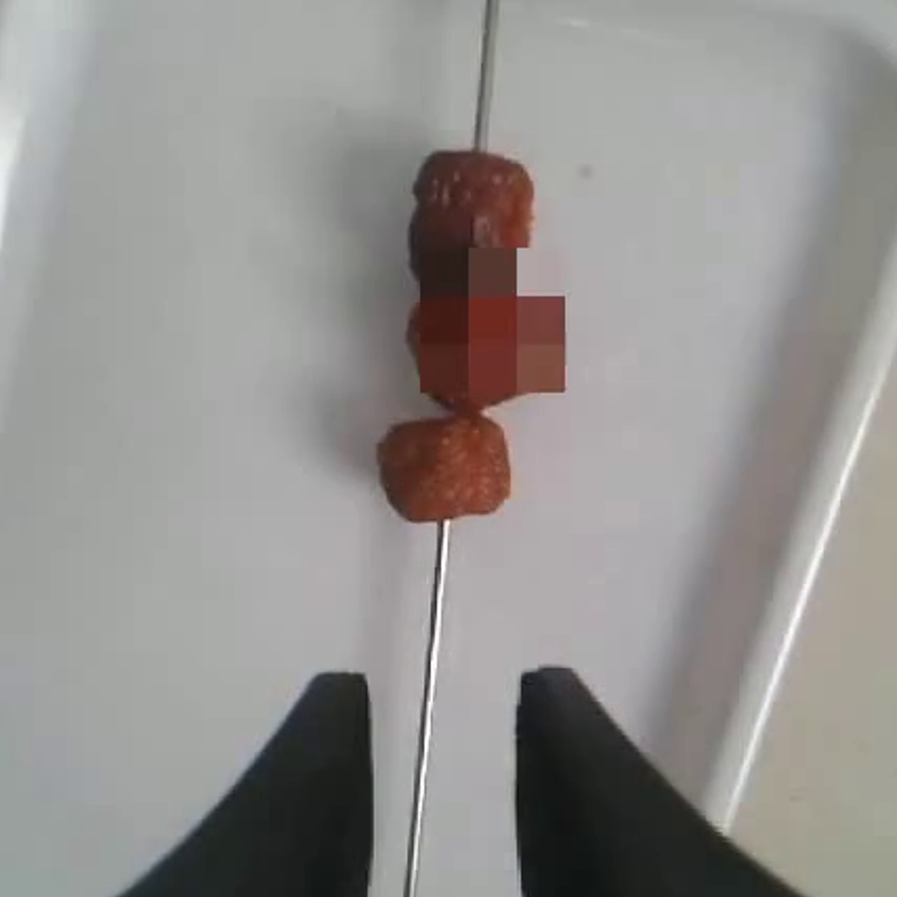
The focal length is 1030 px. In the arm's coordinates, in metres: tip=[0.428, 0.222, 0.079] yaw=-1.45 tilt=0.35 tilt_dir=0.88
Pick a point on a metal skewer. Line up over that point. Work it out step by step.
Metal skewer: pixel (416, 835)
Where the gripper would land: (543, 580)
Offset right in the picture ≈ -0.025 m
Offset up in the picture ≈ -0.056 m
Picture right, in the arm's axes = (cos(yaw), sin(yaw)) = (cos(-1.45), sin(-1.45)) = (0.121, -0.993)
Picture up, in the arm's axes = (-sin(yaw), cos(yaw)) = (0.993, 0.121)
Move = offset right · picture right + offset up · picture up = -0.025 · (0.121, -0.993) + (-0.056) · (0.993, 0.121) = (-0.059, 0.018) m
New position = tip + move = (0.428, 0.222) + (-0.059, 0.018) = (0.369, 0.240) m
Length of the move = √((-0.059)² + 0.018²) = 0.062 m
Lined up before moving (within 0.02 m)? 0.062 ≥ 0.02, so no
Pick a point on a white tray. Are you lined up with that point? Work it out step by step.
White tray: pixel (139, 532)
Where the gripper would land: (543, 580)
Offset right in the picture ≈ -0.091 m
Offset up in the picture ≈ 0.004 m
Picture right, in the arm's axes = (cos(yaw), sin(yaw)) = (cos(-1.45), sin(-1.45)) = (0.121, -0.993)
Picture up, in the arm's axes = (-sin(yaw), cos(yaw)) = (0.993, 0.121)
Move = offset right · picture right + offset up · picture up = -0.091 · (0.121, -0.993) + 0.004 · (0.993, 0.121) = (-0.007, 0.091) m
New position = tip + move = (0.428, 0.222) + (-0.007, 0.091) = (0.421, 0.313) m
Length of the move = √((-0.007)² + 0.091²) = 0.091 m
Lined up (within 0.02 m)? 0.091 ≥ 0.02, so no
